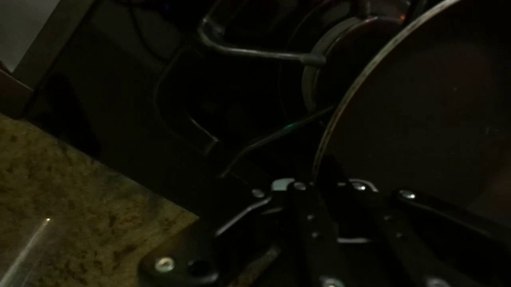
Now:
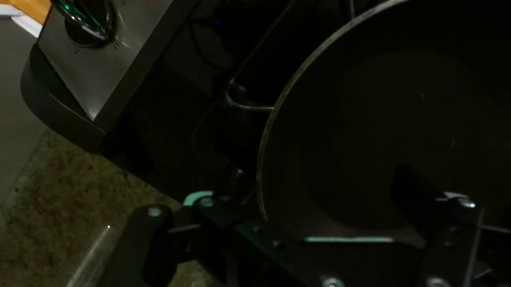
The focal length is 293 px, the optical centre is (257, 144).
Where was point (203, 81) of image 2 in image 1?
[166, 24]
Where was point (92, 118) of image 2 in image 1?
[10, 69]
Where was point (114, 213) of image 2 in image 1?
[51, 199]
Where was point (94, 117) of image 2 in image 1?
[12, 69]
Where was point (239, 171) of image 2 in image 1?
[215, 140]
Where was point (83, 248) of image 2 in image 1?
[9, 245]
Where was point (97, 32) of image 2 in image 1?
out of view
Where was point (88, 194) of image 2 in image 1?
[13, 175]
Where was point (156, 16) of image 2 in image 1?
out of view
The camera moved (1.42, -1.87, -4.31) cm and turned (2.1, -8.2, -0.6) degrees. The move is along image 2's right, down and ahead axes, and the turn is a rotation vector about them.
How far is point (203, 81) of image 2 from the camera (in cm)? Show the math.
In image 1: (166, 24)
Lens distortion: small
With the camera's turn undone = (166, 24) rotated by (-2.1, 8.2, 0.6) degrees = (212, 39)
Disparity in y = 39 - 81 = -42 px
Pixels from centre = 39 - 144 = -105 px
Depth = (focal length · move down - pixels from centre · move ahead) / disparity = (293 · (-1.87) - (-105) · (-4.31)) / (-42) = (-547.91 - 452.55) / (-42) = -1000.46 / (-42) = 23.8 cm
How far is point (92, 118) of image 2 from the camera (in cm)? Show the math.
In image 1: (10, 69)
Lens distortion: small
With the camera's turn undone = (10, 69) rotated by (-2.1, 8.2, 0.6) degrees = (77, 85)
Disparity in y = 85 - 118 = -33 px
Pixels from centre = 85 - 144 = -59 px
Depth = (focal length · move down - pixels from centre · move ahead) / disparity = (293 · (-1.87) - (-59) · (-4.31)) / (-33) = (-547.91 - 254.29) / (-33) = -802.2 / (-33) = 24.3 cm
